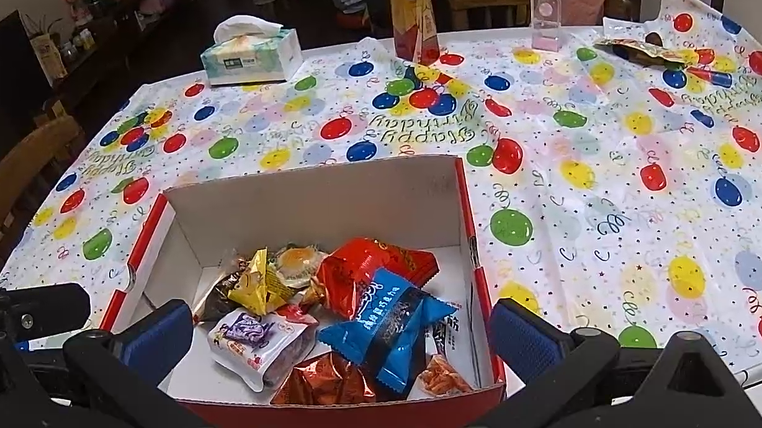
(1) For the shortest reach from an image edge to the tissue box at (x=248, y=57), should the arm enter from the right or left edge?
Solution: Left.
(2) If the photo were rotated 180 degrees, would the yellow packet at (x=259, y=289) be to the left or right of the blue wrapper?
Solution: Right.
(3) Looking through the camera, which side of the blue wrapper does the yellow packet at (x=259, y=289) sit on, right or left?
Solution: Left.
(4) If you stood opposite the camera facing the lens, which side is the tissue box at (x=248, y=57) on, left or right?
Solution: Right.
